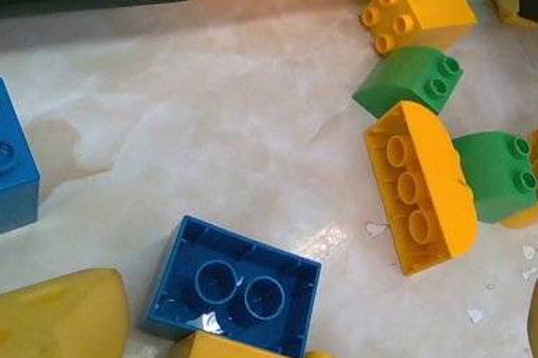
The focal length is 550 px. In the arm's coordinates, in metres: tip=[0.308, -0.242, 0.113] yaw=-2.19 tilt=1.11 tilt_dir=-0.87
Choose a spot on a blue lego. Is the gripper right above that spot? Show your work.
Blue lego: at (230, 284)
Going straight down, the gripper lands at: (212, 356)
Offset right in the picture: about 0.007 m
Offset up in the picture: about 0.022 m
Picture right, in the arm's axes = (cos(yaw), sin(yaw)) = (cos(-2.19), sin(-2.19)) = (-0.580, -0.814)
Picture up, in the arm's axes = (-sin(yaw), cos(yaw)) = (0.814, -0.580)
Move = offset right * picture right + offset up * picture up = 0.007 * (-0.580, -0.814) + 0.022 * (0.814, -0.580) = (0.014, -0.018) m
Goal = tip + move = (0.308, -0.242) + (0.014, -0.018) = (0.322, -0.260) m
Length of the move = sqrt(0.014^2 + (-0.018)^2) = 0.023 m
Lined up (within 0.02 m)? 0.023 >= 0.02, so no
